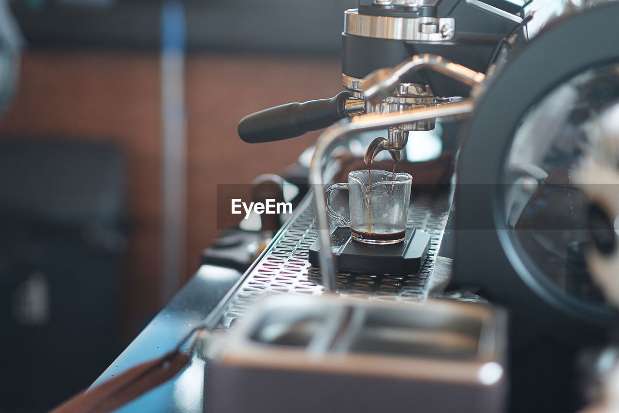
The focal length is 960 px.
**Question:** At what distance from the camera does the glass espresso cup appear?
**Answer:** 95.6 centimeters

**Question:** Compare the spot at 406,254 with the spot at 528,52: which one is closer to the camera?
**Answer:** the spot at 528,52

**Question:** Estimate the camera's range to the machine lever.
**Answer:** 97.5 centimeters

